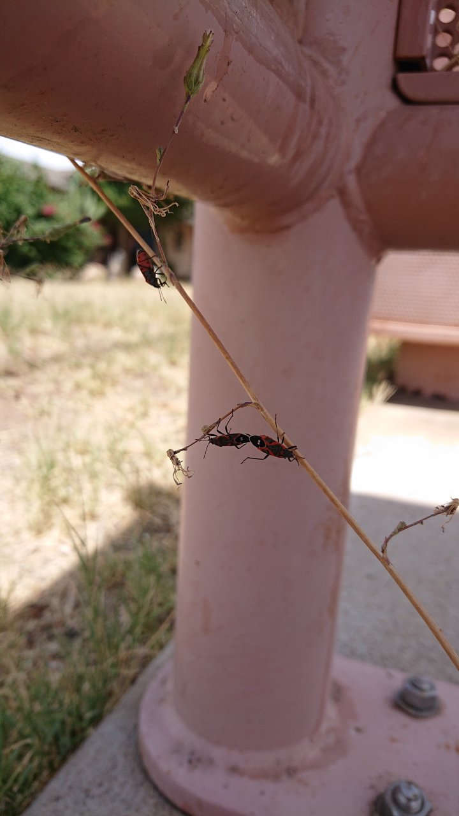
Physically, the vertical pink pipe near (268, 502) is about 24.0 centimetres in length.
The vertical pink pipe near (268, 502) measures 7.2 centimetres across.
The vertical pink pipe near (268, 502) lies at a distance from the dry plant stem near (169, 143) of about 20.3 centimetres.
